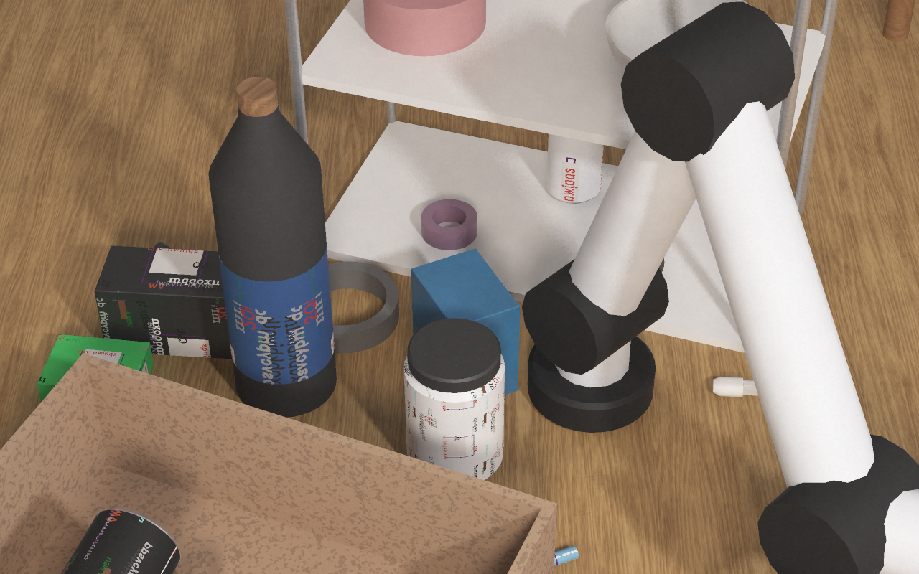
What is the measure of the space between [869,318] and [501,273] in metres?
0.337

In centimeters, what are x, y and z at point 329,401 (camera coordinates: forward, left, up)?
(149.1, 11.2, -9.9)

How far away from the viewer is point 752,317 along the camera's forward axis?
117.2 centimetres

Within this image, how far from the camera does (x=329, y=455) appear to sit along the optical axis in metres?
1.304

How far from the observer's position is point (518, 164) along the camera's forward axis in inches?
67.86

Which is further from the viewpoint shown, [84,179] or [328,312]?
[84,179]

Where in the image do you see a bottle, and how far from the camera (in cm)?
(273, 257), 135.8 cm

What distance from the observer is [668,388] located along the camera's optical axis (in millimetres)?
1500

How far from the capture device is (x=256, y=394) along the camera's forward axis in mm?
1465

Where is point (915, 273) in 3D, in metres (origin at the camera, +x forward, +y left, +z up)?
(1.611, -0.425, 0.012)

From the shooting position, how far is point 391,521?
52.09 inches

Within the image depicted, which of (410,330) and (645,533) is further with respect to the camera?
(410,330)

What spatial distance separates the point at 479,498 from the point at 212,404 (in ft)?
0.731

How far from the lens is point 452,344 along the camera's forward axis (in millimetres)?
1362

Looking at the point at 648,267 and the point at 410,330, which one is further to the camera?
the point at 410,330

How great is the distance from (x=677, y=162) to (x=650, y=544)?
32.3 cm

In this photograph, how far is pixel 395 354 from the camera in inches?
60.40

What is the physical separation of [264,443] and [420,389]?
0.128m

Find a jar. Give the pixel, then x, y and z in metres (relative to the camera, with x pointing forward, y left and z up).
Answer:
[455, 397], at (1.343, 0.003, -0.086)
